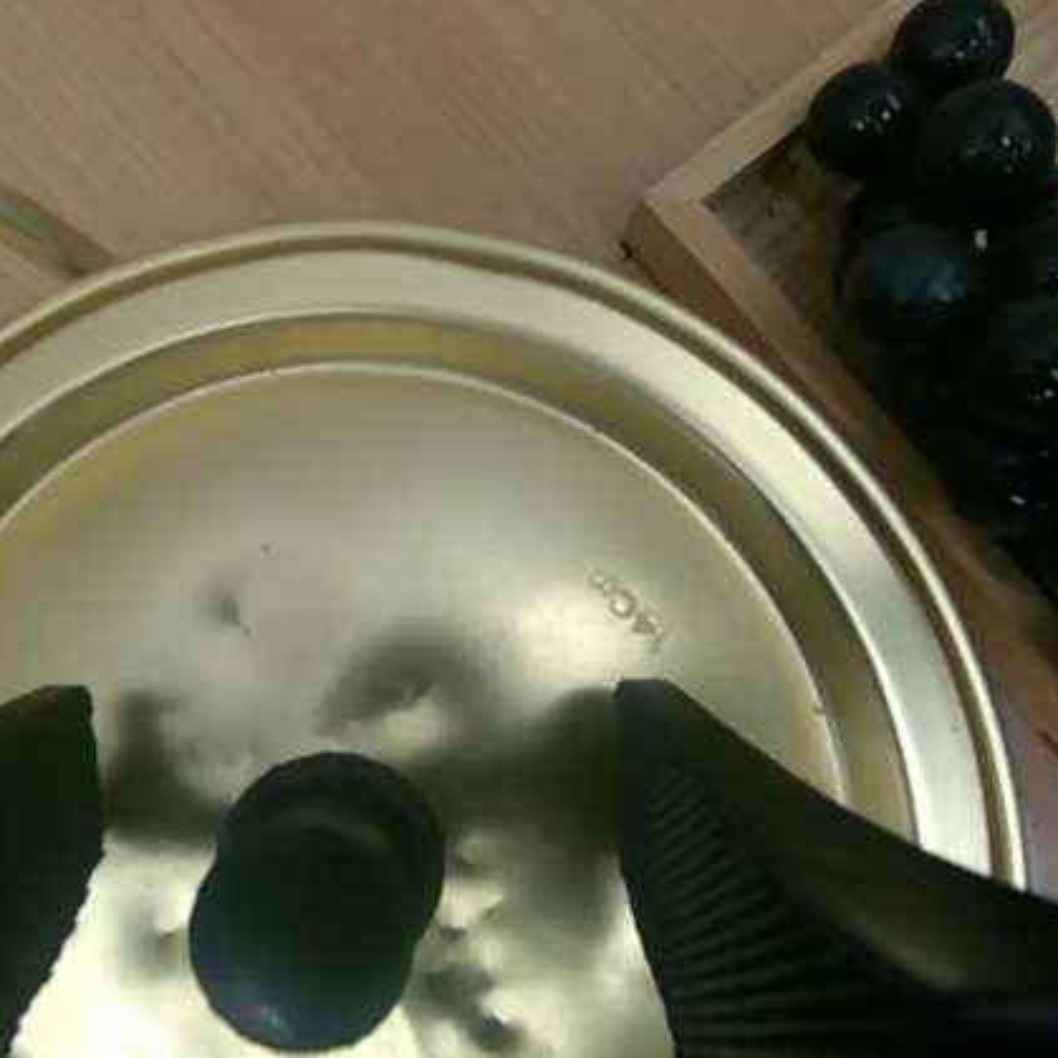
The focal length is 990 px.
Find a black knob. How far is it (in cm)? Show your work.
Location: (321, 890)
Endpoints: (212, 863), (416, 939)
Apparent size = √((416 - 212)² + (939 - 863)²) = 218 px
Physical size ≈ 2.3 cm
Distance from the camera = focal length · physical size / apparent size = 990 · 2.3 / 218 = 10.4 cm
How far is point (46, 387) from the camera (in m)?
0.134
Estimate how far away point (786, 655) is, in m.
0.131
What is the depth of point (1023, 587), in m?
0.173
